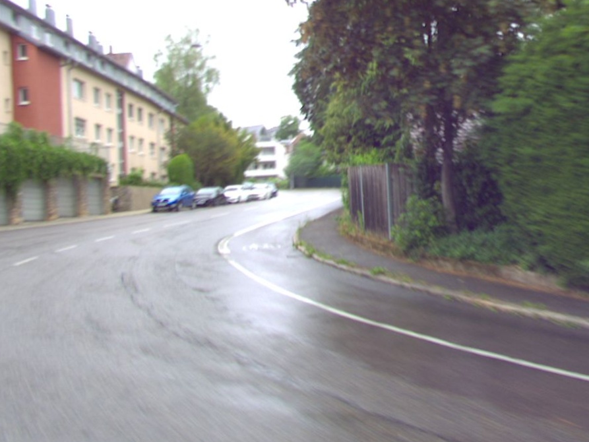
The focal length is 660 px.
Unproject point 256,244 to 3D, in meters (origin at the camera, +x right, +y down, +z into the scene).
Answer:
(-1.03, 0.68, 20.16)

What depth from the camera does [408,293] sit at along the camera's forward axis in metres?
10.8

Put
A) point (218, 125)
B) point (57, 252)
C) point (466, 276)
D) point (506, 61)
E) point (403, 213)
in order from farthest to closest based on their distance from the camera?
point (218, 125) > point (57, 252) > point (403, 213) > point (466, 276) > point (506, 61)

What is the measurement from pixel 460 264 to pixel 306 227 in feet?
38.1

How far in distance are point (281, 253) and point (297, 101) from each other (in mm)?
24263

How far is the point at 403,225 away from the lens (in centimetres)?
1522

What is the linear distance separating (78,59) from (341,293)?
46722 millimetres

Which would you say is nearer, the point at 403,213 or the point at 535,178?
the point at 535,178

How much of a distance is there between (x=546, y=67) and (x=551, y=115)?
682 millimetres

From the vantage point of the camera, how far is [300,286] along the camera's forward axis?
11768 mm

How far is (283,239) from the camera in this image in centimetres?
2143

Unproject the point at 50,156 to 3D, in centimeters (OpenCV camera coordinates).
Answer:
(-1187, -321, 3546)

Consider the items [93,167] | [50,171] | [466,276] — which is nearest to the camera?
[466,276]

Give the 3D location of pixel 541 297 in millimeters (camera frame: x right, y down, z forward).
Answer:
(3686, 1124, 9431)

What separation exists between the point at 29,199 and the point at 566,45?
3086 centimetres

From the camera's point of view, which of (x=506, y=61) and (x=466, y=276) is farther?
(x=466, y=276)

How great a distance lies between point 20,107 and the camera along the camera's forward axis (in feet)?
140

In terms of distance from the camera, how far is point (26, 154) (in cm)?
3342

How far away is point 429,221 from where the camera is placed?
13456 millimetres

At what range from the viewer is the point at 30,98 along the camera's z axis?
4233 centimetres

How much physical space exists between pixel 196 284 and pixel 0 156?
873 inches

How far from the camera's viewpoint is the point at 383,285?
11.6 m

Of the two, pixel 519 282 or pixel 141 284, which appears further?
pixel 141 284
